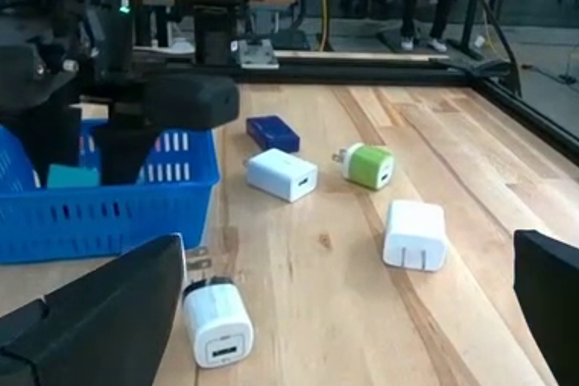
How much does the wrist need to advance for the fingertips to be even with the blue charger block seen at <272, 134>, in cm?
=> Looks like 36.5 cm.
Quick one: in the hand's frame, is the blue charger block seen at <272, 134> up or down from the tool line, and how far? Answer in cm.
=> Go 7.6 cm down.
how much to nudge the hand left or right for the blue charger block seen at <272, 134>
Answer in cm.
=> Looks like 5.0 cm to the left.
